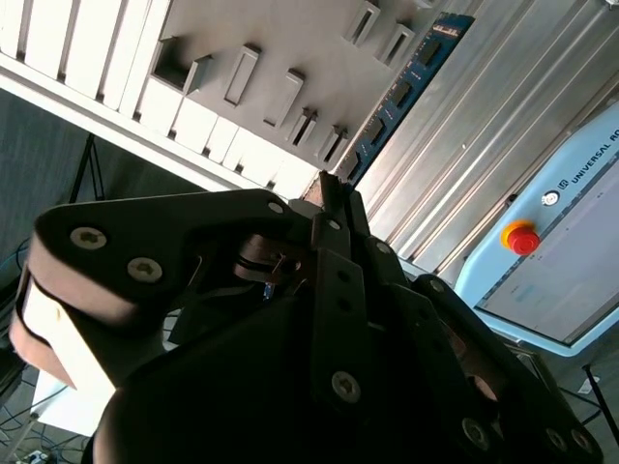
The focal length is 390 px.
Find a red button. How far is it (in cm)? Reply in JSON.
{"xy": [523, 241], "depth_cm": 39.5}
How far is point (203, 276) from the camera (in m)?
0.104
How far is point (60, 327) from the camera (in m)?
0.075
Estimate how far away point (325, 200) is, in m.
0.146
